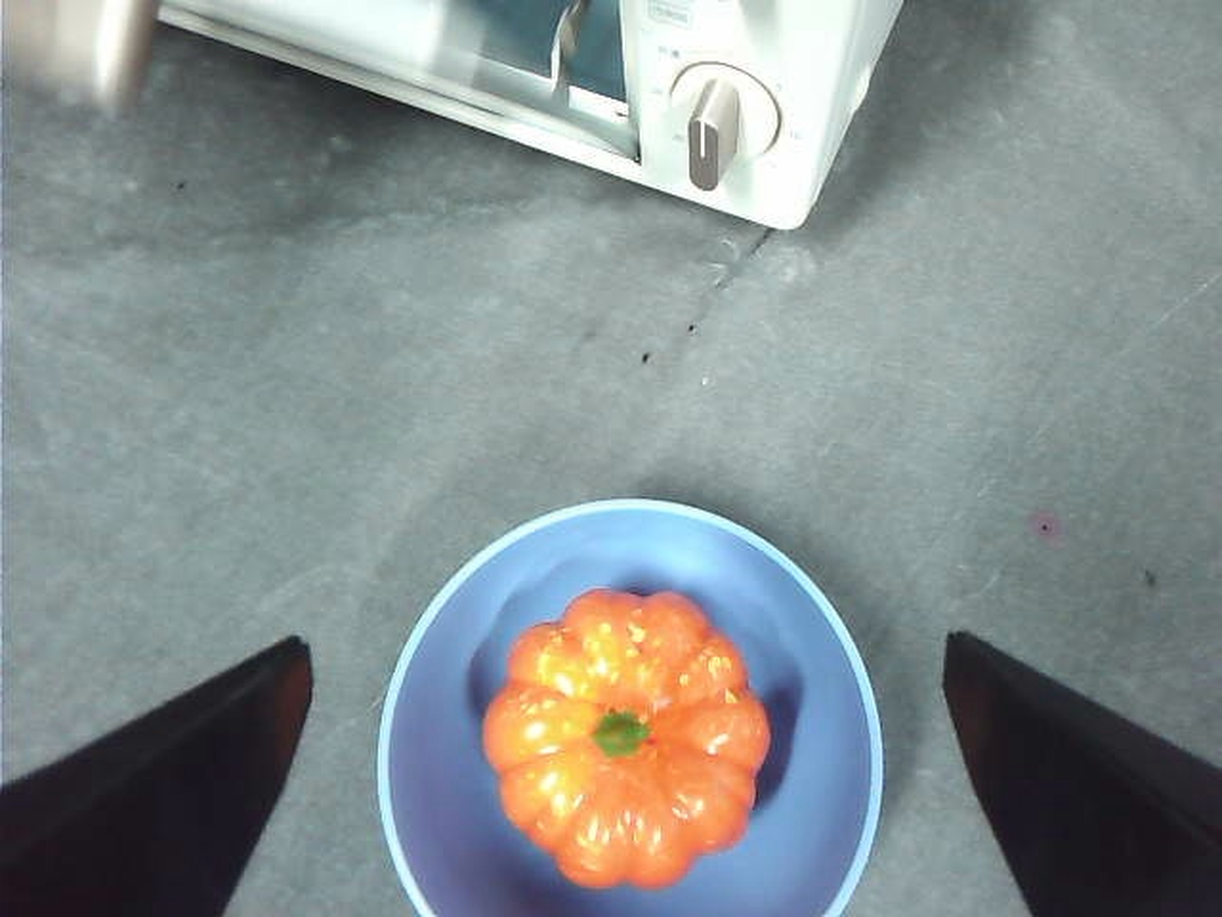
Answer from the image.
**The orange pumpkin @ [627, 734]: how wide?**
Approx. 3.0 inches

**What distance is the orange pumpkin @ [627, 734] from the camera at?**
Approx. 9.0 inches

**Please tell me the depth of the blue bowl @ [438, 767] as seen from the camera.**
Approx. 10.1 inches

